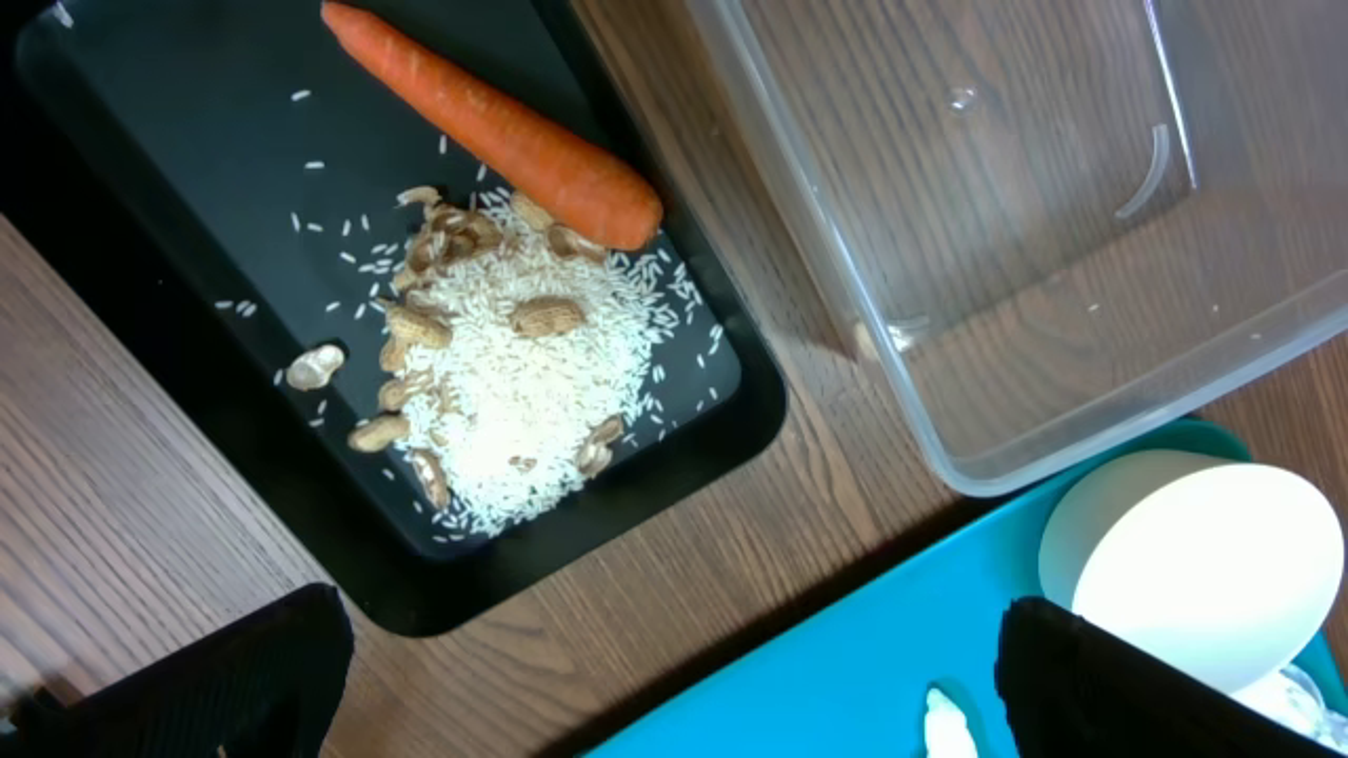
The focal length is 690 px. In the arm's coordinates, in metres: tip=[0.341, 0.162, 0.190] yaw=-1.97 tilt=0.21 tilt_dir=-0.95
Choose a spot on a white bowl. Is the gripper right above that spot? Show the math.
White bowl: pixel (1191, 550)
Where the gripper would land: (624, 335)
Gap right in the image ≈ 0.235 m
Gap up in the image ≈ -0.086 m
Image right, in the arm's axes = (cos(yaw), sin(yaw)) = (cos(-1.97), sin(-1.97)) = (-0.389, -0.921)
Image up, in the arm's axes = (-sin(yaw), cos(yaw)) = (0.921, -0.389)
Move = gap right × image right + gap up × image up = 0.235 × (-0.389, -0.921) + (-0.086) × (0.921, -0.389) = (-0.171, -0.183) m
Target = tip + move = (0.341, 0.162) + (-0.171, -0.183) = (0.170, -0.021) m
Length of the move = √((-0.171)² + (-0.183)²) = 0.250 m
Lined up (within 0.02 m)? 0.250 ≥ 0.02, so no
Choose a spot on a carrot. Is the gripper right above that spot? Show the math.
Carrot: pixel (586, 188)
Where the gripper would land: (624, 335)
Gap right in the image ≈ -0.013 m
Gap up in the image ≈ 0.057 m
Image right, in the arm's axes = (cos(yaw), sin(yaw)) = (cos(-1.97), sin(-1.97)) = (-0.389, -0.921)
Image up, in the arm's axes = (-sin(yaw), cos(yaw)) = (0.921, -0.389)
Move = gap right × image right + gap up × image up = -0.013 × (-0.389, -0.921) + 0.057 × (0.921, -0.389) = (0.058, -0.010) m
Target = tip + move = (0.341, 0.162) + (0.058, -0.010) = (0.399, 0.152) m
Length of the move = √(0.058² + (-0.010)²) = 0.059 m
Lined up (within 0.02 m)? 0.059 ≥ 0.02, so no
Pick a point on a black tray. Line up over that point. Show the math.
Black tray: pixel (165, 81)
Where the gripper would land: (624, 335)
Gap right in the image ≈ -0.162 m
Gap up in the image ≈ 0.093 m
Image right, in the arm's axes = (cos(yaw), sin(yaw)) = (cos(-1.97), sin(-1.97)) = (-0.389, -0.921)
Image up, in the arm's axes = (-sin(yaw), cos(yaw)) = (0.921, -0.389)
Move = gap right × image right + gap up × image up = -0.162 × (-0.389, -0.921) + 0.093 × (0.921, -0.389) = (0.149, 0.113) m
Target = tip + move = (0.341, 0.162) + (0.149, 0.113) = (0.490, 0.275) m
Length of the move = √(0.149² + 0.113²) = 0.187 m
Lined up to begin with (within 0.02 m)? 0.187 ≥ 0.02, so no
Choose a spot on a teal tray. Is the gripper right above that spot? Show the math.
Teal tray: pixel (822, 695)
Where the gripper would land: (624, 335)
Gap right in the image ≈ 0.097 m
Gap up in the image ≈ -0.189 m
Image right, in the arm's axes = (cos(yaw), sin(yaw)) = (cos(-1.97), sin(-1.97)) = (-0.389, -0.921)
Image up, in the arm's axes = (-sin(yaw), cos(yaw)) = (0.921, -0.389)
Move = gap right × image right + gap up × image up = 0.097 × (-0.389, -0.921) + (-0.189) × (0.921, -0.389) = (-0.212, -0.016) m
Target = tip + move = (0.341, 0.162) + (-0.212, -0.016) = (0.129, 0.146) m
Length of the move = √((-0.212)² + (-0.016)²) = 0.213 m
Lined up (within 0.02 m)? 0.213 ≥ 0.02, so no
